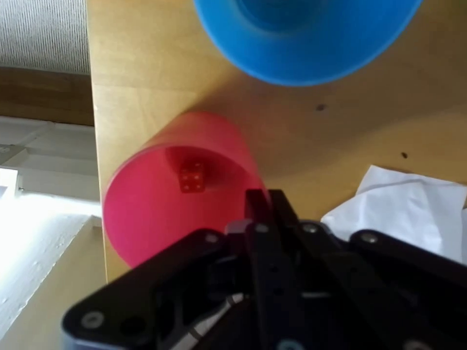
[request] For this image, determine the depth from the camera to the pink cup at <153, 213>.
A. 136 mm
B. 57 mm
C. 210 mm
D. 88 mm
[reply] C.
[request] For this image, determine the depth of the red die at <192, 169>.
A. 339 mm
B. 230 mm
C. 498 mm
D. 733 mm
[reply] B.
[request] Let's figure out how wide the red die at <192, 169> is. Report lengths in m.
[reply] 0.016 m
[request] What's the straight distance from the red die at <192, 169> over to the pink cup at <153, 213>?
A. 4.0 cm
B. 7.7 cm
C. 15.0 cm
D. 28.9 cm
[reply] A.
